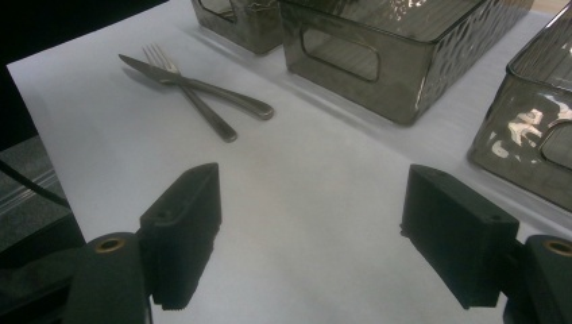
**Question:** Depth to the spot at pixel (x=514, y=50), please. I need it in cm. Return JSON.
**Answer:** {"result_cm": 29.5}

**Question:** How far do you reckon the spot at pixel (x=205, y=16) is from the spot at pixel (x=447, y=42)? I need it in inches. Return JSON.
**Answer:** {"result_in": 12.0}

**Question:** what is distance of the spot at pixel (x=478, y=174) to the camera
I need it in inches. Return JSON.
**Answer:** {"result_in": 8.2}

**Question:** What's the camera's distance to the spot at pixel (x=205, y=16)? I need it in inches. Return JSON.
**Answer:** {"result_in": 15.1}

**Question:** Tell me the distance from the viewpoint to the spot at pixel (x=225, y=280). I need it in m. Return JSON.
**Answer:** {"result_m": 0.183}

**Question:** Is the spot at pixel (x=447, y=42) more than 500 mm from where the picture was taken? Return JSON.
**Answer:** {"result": false}

